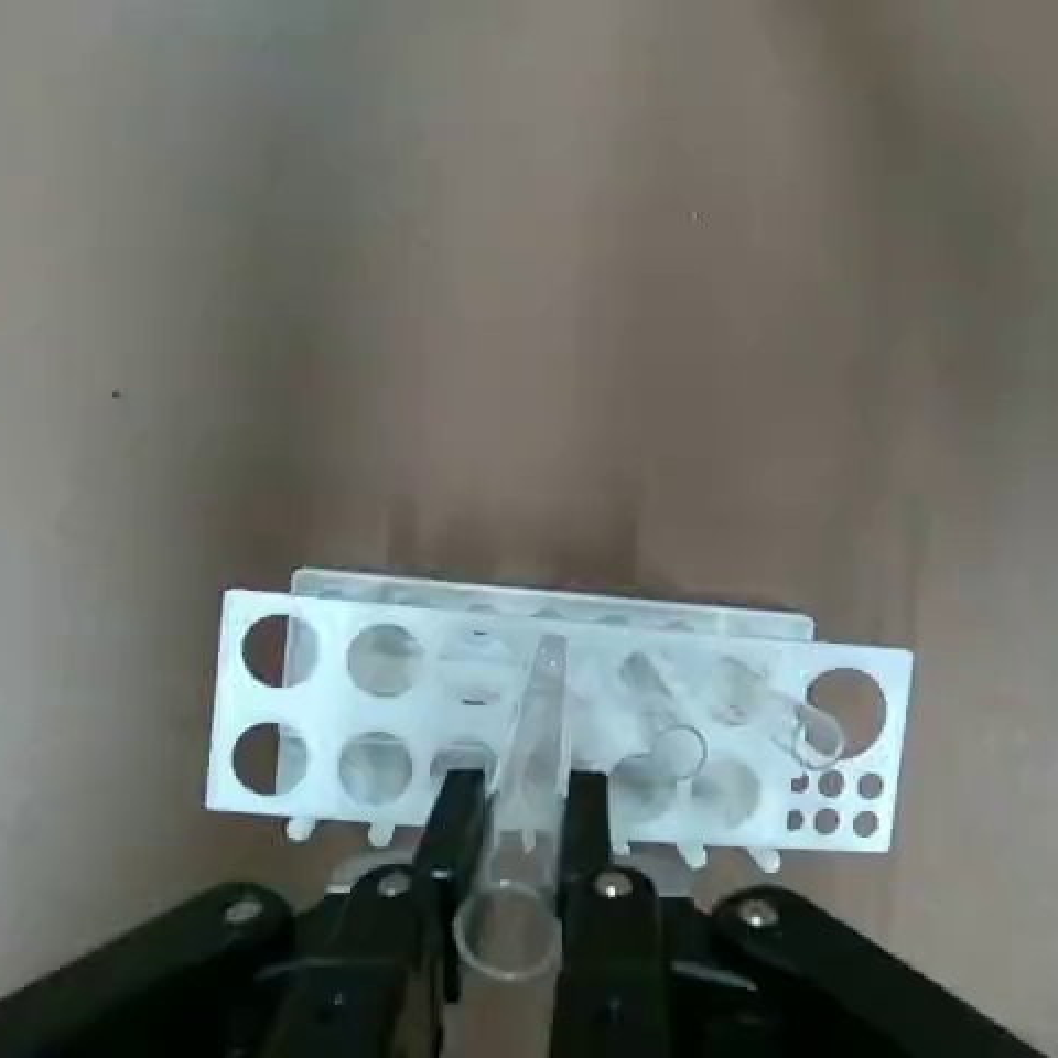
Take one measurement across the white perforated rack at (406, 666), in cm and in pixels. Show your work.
Actual size ≈ 22.1 cm
Edges: (217, 695), (900, 756)
Size in the image = √((900 - 217)² + (756 - 695)²) = 686 px
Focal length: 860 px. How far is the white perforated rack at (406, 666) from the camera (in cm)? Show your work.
Depth = focal length · actual size / size in the image = 860 · 22.1 / 686 = 27.7 cm
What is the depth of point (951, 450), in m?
0.381
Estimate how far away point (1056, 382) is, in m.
0.384
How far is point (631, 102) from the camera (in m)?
0.361
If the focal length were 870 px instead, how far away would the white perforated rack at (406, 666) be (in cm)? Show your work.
Depth = focal length · actual size / size in the image = 870 · 22.1 / 686 = 28.0 cm
